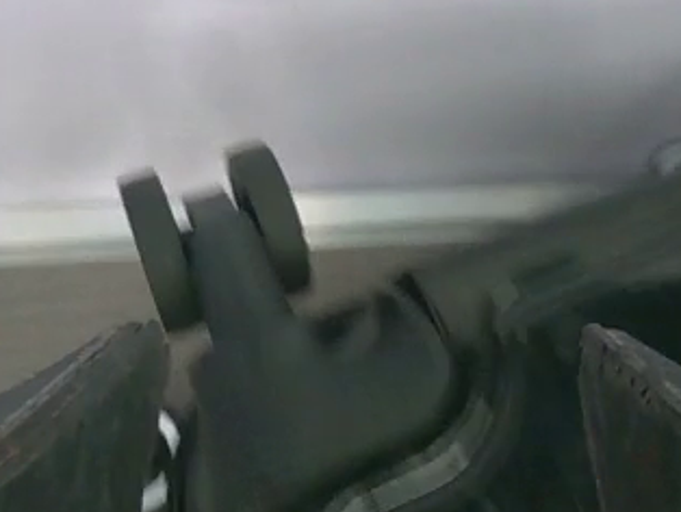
Say whether the surface at <14, 87> sits closer to the lens than the surface at <532, 400> does. Return a boolean. False
camera to the surface at <651, 341> longer than camera to the surface at <148, 380>? Return a boolean. True
Quick one: the surface at <417, 24> or the surface at <536, 452>, which is farther out from the camera? The surface at <417, 24>
At what distance from the camera does the surface at <521, 57> appear? 0.390m
